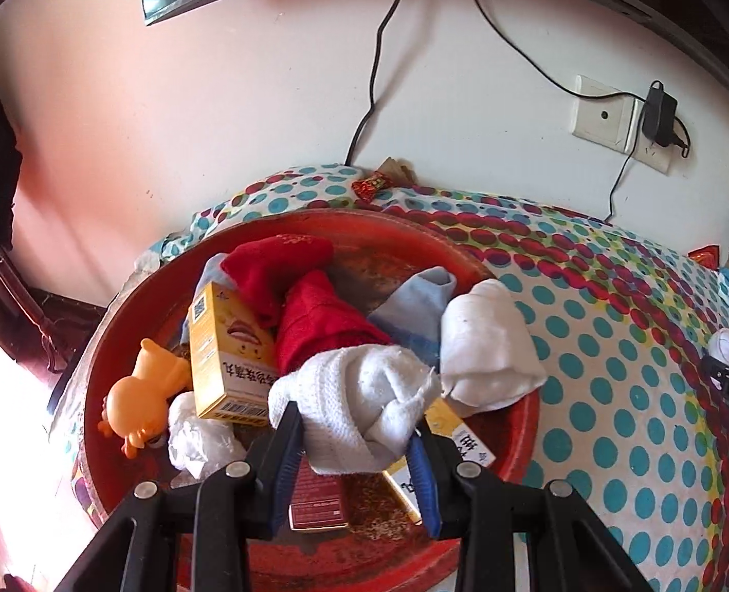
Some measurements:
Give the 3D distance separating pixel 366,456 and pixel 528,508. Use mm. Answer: 55 millimetres
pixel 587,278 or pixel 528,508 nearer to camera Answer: Pixel 528,508
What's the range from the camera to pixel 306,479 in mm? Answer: 135 millimetres
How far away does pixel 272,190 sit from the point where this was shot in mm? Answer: 366 millimetres
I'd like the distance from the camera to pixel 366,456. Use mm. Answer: 94 millimetres
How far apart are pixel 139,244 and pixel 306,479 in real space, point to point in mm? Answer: 797 millimetres
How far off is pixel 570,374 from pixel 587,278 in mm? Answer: 137 millimetres
